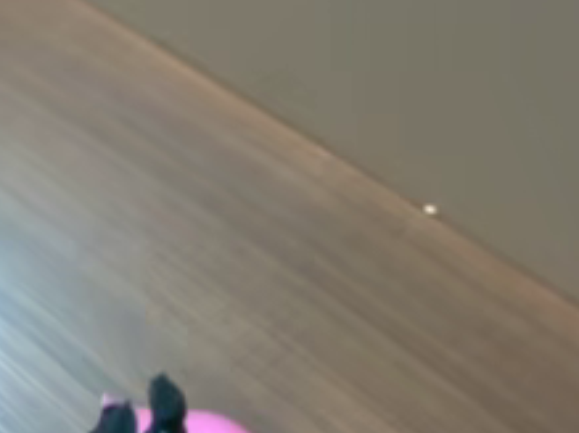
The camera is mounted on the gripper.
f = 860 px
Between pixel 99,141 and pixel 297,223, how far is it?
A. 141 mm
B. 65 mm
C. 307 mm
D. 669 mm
A
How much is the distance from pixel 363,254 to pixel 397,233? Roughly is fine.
29 mm
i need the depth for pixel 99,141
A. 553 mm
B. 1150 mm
A
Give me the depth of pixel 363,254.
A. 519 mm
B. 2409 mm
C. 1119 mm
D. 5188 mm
A
